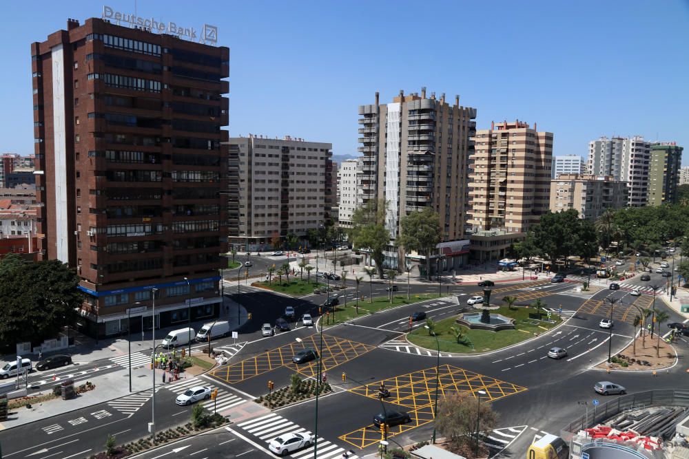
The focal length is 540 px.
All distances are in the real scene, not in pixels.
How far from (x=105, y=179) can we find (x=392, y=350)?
47092mm

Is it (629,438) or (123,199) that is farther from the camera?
(123,199)

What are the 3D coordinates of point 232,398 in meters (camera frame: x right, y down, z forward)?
(-12.09, 18.23, 58.78)

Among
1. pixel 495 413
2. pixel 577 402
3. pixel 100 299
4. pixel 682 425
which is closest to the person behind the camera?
pixel 682 425

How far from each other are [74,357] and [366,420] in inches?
1678

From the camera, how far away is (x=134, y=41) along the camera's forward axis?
79.0 meters

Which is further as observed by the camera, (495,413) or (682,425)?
(495,413)

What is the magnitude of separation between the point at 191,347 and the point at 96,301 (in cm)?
1537

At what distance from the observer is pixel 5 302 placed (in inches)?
2803

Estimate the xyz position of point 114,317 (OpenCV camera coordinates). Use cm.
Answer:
(-3334, 1276, 7875)

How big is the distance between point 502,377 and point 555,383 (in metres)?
5.85

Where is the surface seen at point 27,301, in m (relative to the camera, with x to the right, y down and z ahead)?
(-41.47, 9.48, 71.31)

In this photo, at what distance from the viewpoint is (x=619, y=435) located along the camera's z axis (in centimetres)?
4259

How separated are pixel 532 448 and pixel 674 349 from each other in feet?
150

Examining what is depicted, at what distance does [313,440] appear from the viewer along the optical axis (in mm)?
48375

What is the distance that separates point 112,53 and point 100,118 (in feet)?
31.1

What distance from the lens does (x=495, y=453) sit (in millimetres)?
46438

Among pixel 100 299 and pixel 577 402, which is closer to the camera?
pixel 577 402

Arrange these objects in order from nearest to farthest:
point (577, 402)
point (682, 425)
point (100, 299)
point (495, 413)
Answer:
point (682, 425), point (495, 413), point (577, 402), point (100, 299)

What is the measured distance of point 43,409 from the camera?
2218 inches

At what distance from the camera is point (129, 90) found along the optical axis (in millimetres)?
78938

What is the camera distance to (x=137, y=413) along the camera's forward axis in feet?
182

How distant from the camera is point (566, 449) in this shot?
4469 cm
